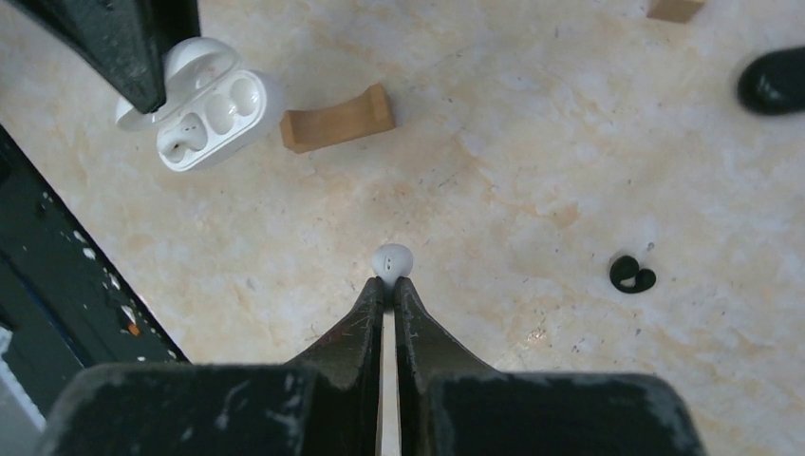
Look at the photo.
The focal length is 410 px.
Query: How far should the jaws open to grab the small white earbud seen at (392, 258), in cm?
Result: 1.5 cm
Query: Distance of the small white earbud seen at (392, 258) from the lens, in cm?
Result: 14.6 cm
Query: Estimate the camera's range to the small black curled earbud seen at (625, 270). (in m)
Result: 0.260 m
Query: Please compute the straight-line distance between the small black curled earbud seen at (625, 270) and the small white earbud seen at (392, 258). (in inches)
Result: 7.3 in
